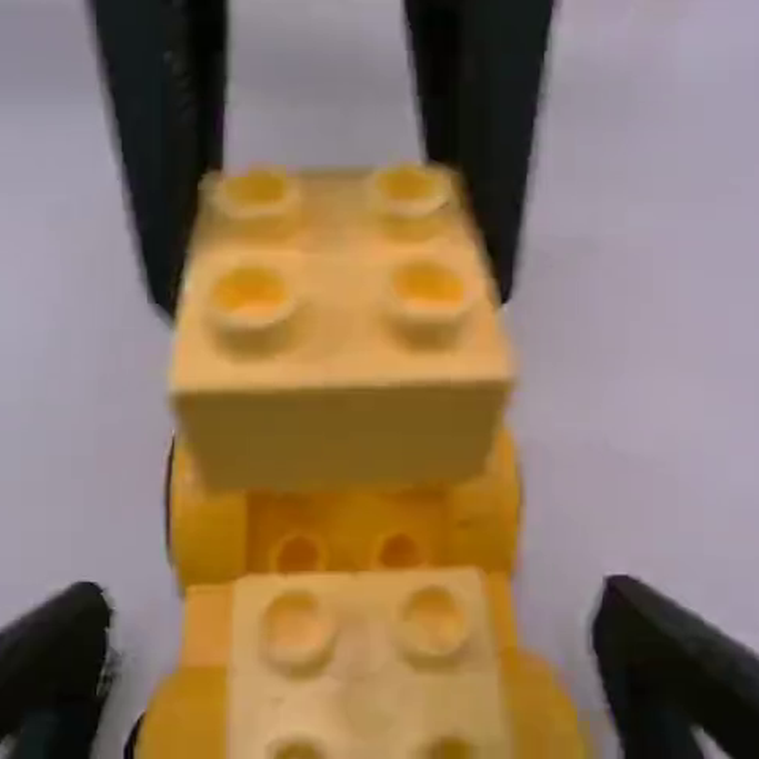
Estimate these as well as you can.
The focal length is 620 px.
If sunlight bounced off a mirror at the car and landed on the yellow block at 342,435, which way in the frame would the reflected light travel, right or left? right
Facing the camera, which way do I nudge the car so it gets nearer the yellow block at 342,435, my left or right? left
